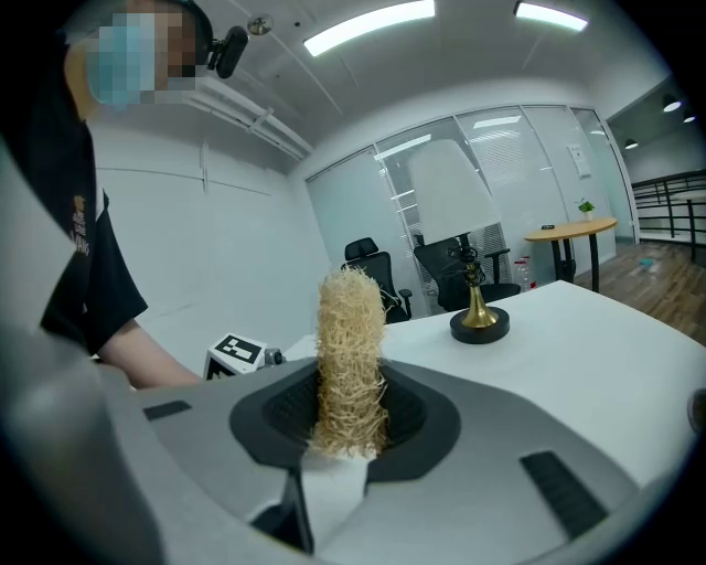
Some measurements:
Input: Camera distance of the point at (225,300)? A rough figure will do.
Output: Its depth is about 1.2 m.
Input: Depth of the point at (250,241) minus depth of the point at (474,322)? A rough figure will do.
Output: Just about 1.2 m.
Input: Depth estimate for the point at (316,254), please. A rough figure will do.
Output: Somewhere near 2.4 m.
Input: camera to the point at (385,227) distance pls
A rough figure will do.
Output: Roughly 2.0 m from the viewpoint.
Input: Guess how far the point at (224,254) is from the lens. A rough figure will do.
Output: The camera is 1.3 m from the point at (224,254).
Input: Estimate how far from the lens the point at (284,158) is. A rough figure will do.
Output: I'd estimate 2.3 m.
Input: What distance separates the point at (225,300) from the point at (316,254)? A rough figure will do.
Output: I'd say 1.4 m.
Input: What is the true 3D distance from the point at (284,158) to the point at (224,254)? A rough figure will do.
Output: Straight line: 2.0 m.
